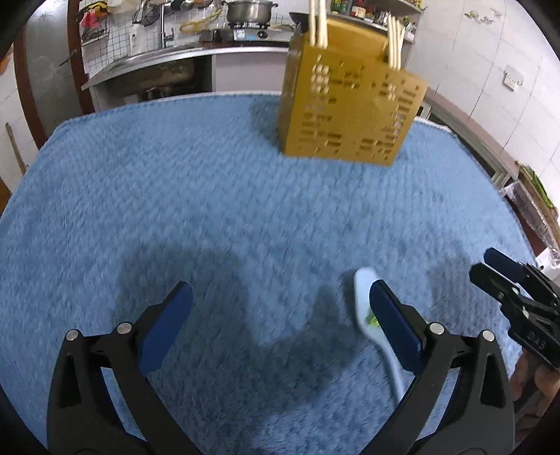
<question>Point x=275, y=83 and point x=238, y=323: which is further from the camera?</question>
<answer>point x=275, y=83</answer>
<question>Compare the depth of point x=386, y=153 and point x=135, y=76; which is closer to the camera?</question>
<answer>point x=386, y=153</answer>
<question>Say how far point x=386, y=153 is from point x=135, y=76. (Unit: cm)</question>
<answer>106.1</answer>
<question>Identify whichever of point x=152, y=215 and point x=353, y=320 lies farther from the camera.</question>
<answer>point x=152, y=215</answer>
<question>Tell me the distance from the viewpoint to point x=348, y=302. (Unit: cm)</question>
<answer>14.7</answer>
